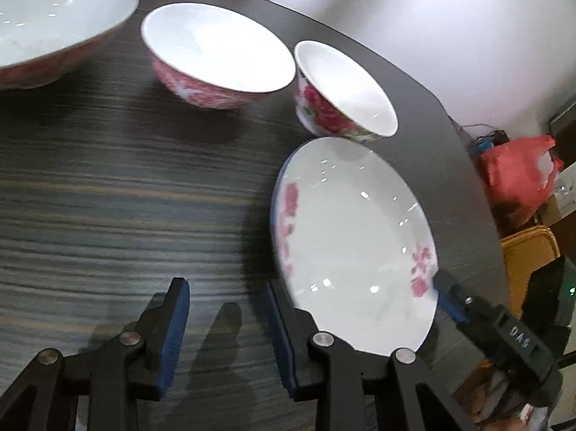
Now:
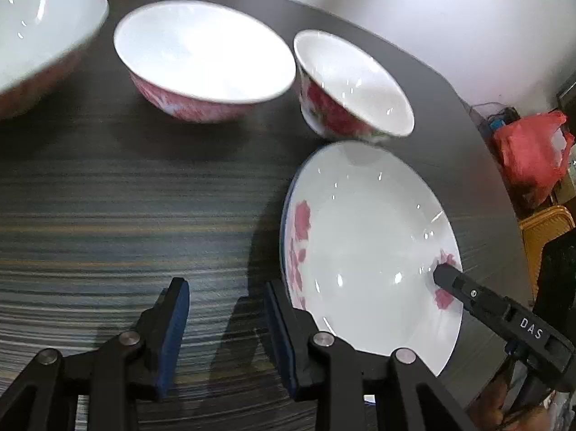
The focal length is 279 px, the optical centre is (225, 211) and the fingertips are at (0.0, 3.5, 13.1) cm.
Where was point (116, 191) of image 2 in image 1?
[128, 159]
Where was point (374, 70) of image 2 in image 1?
[365, 80]
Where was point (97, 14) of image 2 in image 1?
[128, 5]
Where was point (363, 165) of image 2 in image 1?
[348, 161]
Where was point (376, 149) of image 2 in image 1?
[361, 147]
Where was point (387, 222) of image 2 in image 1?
[367, 214]
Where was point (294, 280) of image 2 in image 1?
[283, 260]
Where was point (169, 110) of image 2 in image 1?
[184, 94]
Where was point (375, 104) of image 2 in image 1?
[363, 108]
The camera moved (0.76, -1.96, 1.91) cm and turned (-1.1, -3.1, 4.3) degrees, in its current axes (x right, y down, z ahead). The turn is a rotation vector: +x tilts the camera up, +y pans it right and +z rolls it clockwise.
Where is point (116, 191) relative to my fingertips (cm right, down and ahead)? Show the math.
In image 1: (128, 159)
Lens distortion: small
Without the rotation = (128, 159) rotated by (1.1, 3.1, -4.3) degrees = (141, 161)
Parallax in y = 161 - 191 = -30 px
Pixels from centre = 161 - 211 = -50 px
Depth = (focal length * move down - pixels from centre * move ahead) / parallax = (279 * (-1.96) - (-50) * 1.91) / (-30) = (-546.84 - (-95.5)) / (-30) = -451.34 / (-30) = 15.0 cm
Right of the camera: about -6.3 cm
Down from the camera: about -1.1 cm
Offset = (right, down, depth) - fingertips = (-6.3, -1.1, 15.0) - (0.0, 3.5, 13.1) = (-6.3, -4.6, 1.9) cm
Between the fingers? no
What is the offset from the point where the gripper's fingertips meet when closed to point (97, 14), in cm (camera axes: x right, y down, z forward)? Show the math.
In image 1: (128, 5)
Lens distortion: too large to triangulate
Depth: about 12.3 cm
Right of the camera: about -7.7 cm
Down from the camera: about -11.8 cm
Offset = (right, down, depth) - fingertips = (-7.7, -11.8, 12.3) - (0.0, 3.5, 13.1) = (-7.7, -15.3, -0.8) cm
Between the fingers? no
